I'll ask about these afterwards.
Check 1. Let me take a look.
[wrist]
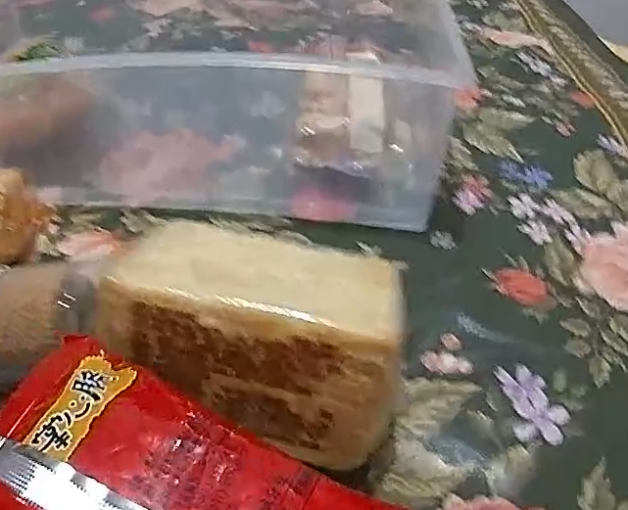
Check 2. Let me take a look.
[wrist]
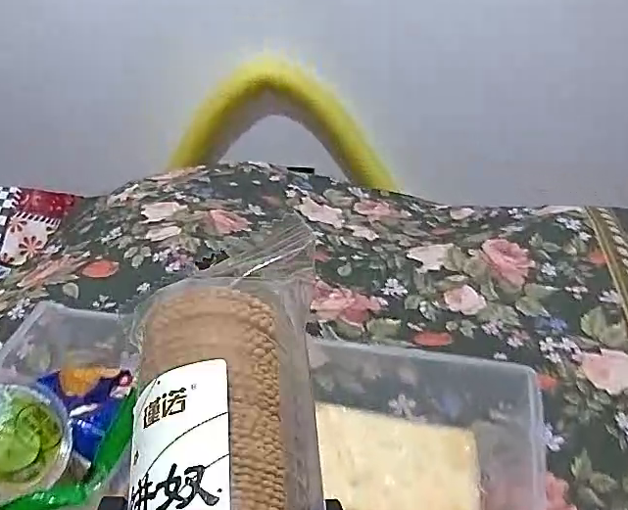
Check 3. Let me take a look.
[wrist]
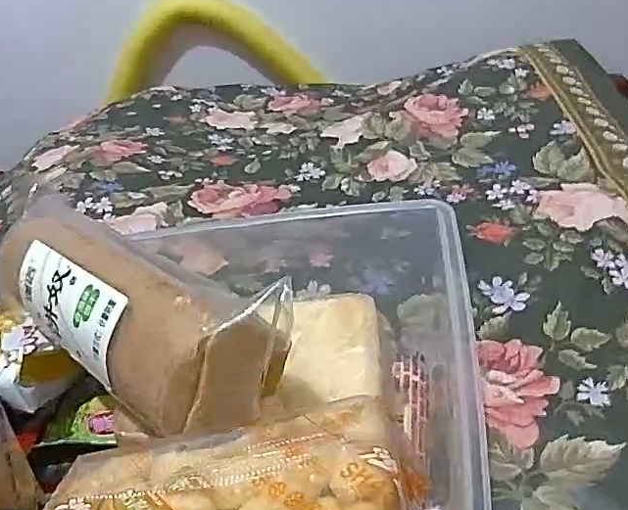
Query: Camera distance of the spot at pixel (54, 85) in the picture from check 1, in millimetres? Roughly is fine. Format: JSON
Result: {"estimate_mm": 202}
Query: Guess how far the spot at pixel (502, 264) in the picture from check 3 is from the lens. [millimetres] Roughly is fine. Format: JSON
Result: {"estimate_mm": 280}
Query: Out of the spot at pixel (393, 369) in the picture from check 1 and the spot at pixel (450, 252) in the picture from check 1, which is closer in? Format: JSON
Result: {"estimate": "spot at pixel (393, 369) in the picture from check 1"}
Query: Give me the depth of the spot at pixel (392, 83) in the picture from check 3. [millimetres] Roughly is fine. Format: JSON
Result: {"estimate_mm": 648}
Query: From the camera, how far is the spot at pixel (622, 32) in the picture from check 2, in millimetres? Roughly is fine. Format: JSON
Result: {"estimate_mm": 1177}
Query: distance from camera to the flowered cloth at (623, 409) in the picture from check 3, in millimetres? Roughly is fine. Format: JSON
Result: {"estimate_mm": 194}
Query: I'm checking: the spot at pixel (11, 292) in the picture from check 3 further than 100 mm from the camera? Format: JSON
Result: {"estimate": true}
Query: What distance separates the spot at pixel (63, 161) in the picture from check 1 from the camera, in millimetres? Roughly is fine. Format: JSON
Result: {"estimate_mm": 227}
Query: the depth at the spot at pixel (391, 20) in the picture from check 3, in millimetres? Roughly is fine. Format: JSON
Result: {"estimate_mm": 1260}
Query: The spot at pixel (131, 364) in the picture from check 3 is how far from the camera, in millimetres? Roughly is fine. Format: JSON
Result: {"estimate_mm": 129}
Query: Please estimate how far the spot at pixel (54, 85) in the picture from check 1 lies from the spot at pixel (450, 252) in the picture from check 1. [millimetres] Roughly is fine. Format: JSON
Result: {"estimate_mm": 158}
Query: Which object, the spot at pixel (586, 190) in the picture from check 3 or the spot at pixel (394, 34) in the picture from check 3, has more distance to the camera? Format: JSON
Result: {"estimate": "spot at pixel (394, 34) in the picture from check 3"}
